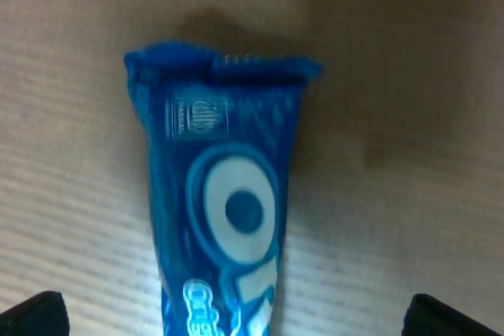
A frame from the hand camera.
The blue Oreo pack at pixel column 215, row 102, left or right of the fingertips, and how much, in m? 0.004 m left
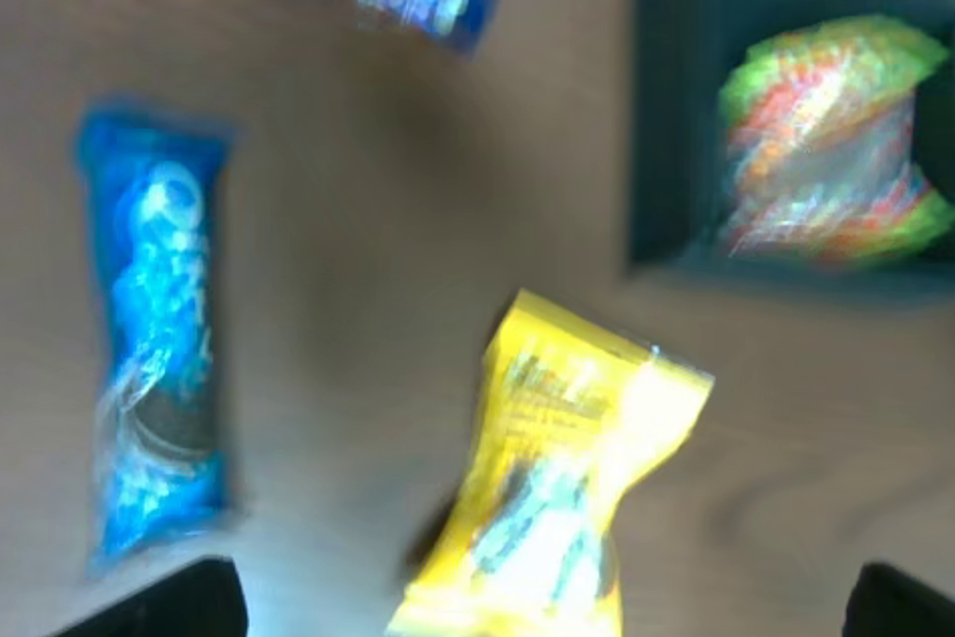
The blue Oreo pack at pixel column 153, row 161, left or right of the fingertips, and how much, in m? 0.163 m left
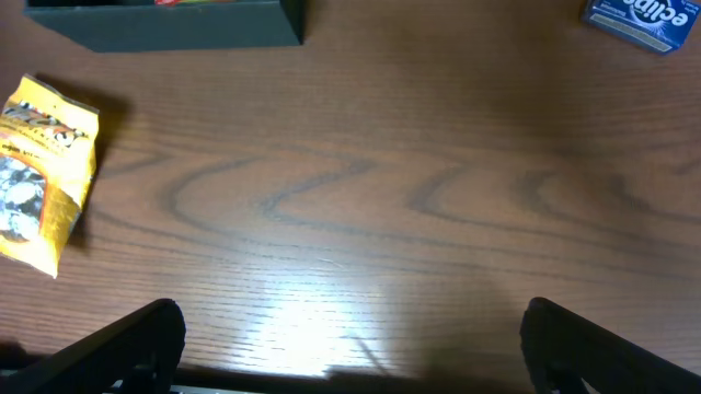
The yellow packet at pixel column 47, row 122, left or right of the fingertips, and how much, in m? 0.266 m left
